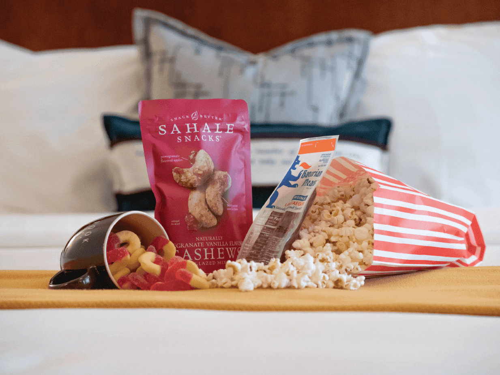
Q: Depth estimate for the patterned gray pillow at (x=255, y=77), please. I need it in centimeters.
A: 103.1 cm
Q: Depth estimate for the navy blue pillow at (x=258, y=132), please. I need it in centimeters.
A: 94.7 cm
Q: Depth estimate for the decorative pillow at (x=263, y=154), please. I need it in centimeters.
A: 92.3 cm
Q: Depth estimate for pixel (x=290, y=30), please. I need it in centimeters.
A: 131.6 cm
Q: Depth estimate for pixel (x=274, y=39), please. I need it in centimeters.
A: 131.8 cm
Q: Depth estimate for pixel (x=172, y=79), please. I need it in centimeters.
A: 104.0 cm
